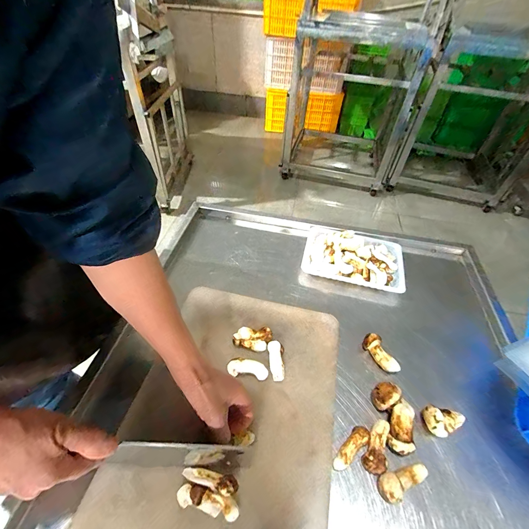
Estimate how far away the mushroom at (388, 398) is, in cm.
41.7
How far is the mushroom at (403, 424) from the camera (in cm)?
38.6
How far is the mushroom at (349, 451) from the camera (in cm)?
37.4
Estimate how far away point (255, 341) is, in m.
0.446
